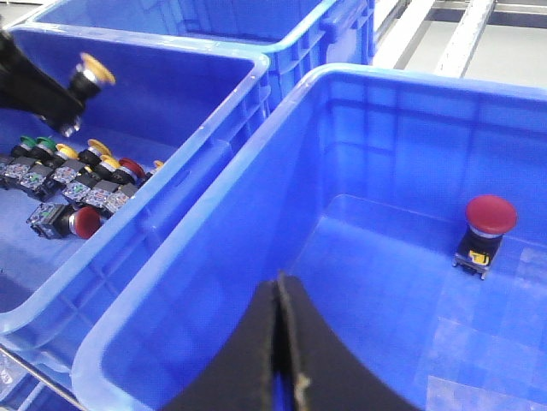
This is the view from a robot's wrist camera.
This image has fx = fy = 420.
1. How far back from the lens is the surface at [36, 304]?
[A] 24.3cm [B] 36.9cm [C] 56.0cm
A
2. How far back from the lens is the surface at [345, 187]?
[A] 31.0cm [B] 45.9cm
B
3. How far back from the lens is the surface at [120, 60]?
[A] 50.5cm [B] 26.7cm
A
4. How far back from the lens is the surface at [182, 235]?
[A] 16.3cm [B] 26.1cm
B
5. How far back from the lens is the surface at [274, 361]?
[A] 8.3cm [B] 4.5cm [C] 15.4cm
A
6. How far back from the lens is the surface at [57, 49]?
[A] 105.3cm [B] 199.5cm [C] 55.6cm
C
